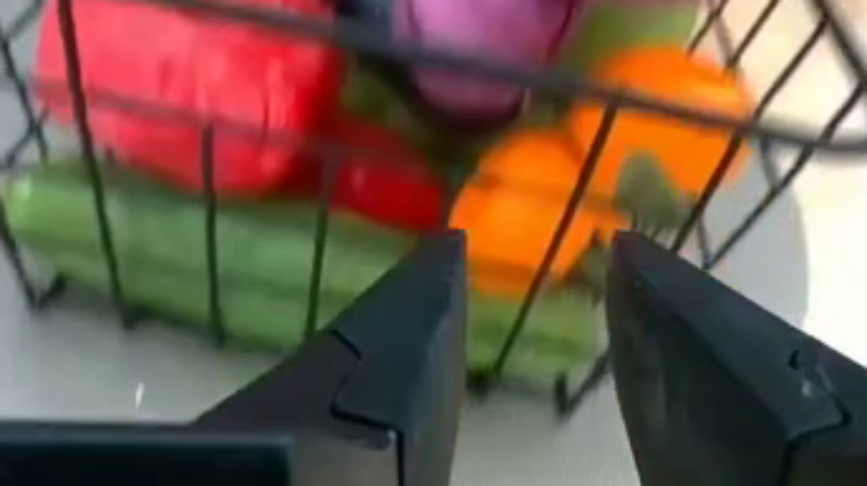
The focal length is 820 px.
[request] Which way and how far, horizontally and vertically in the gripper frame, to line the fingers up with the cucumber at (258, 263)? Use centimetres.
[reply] 6.6 cm left / 5.3 cm down.
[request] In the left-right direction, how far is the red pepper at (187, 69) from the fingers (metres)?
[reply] 0.080 m left.
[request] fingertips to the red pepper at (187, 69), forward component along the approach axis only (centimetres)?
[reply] 9.9 cm.
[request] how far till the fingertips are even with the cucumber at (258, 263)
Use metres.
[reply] 0.095 m.
